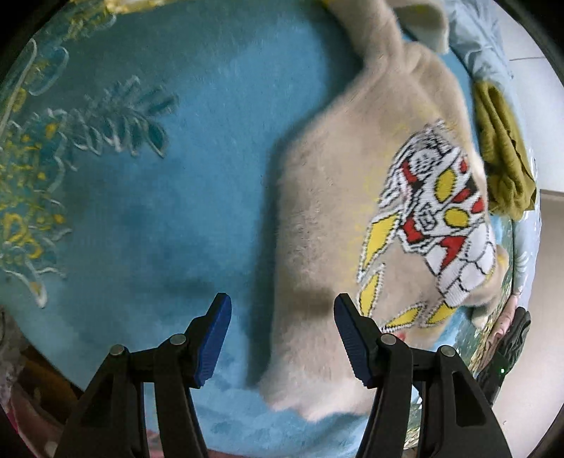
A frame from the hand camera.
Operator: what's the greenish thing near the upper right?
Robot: it's a crumpled olive green piece of cloth.
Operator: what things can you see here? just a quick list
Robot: beige fuzzy top, blue patterned fabric, olive cloth, black gripper fingers
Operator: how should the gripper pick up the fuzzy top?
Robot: pinch a fold of the fabric gently and lift slowly so it doesn't snag or drag the bedding along.
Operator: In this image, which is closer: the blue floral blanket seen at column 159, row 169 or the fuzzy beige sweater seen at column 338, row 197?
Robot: blue floral blanket
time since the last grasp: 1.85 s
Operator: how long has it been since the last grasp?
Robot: it's been 1.85 s since the last grasp.
